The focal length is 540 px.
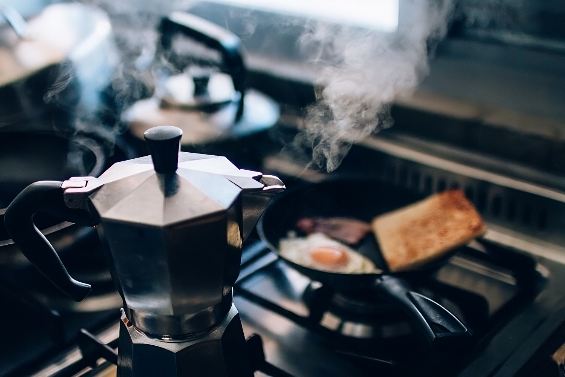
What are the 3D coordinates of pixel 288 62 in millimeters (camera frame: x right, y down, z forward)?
(14, -279, 1188)

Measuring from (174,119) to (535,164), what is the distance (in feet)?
1.83

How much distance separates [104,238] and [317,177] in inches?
22.4

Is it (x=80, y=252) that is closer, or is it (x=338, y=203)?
(x=80, y=252)

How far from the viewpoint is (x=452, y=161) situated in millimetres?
882

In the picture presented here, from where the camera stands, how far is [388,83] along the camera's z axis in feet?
3.29

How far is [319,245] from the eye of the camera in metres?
0.80

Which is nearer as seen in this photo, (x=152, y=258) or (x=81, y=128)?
(x=152, y=258)

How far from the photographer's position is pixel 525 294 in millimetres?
682

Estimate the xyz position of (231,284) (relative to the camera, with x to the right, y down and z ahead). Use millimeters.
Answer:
(-46, 87, 489)

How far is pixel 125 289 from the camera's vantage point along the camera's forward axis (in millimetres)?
453

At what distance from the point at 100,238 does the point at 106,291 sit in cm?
25

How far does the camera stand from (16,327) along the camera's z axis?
0.64 meters

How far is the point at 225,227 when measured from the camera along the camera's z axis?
44cm

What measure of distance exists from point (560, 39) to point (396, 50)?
0.29 m

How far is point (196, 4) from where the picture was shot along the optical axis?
4.70ft

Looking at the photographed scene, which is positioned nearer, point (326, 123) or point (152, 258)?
point (152, 258)

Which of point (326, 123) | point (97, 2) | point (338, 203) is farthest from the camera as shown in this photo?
point (97, 2)

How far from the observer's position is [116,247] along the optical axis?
0.44 m

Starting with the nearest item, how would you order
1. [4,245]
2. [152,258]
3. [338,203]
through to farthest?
[152,258], [4,245], [338,203]

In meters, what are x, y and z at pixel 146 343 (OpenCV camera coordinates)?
(-0.12, 0.14, 0.48)

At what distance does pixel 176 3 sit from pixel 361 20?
587mm

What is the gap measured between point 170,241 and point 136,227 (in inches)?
1.1
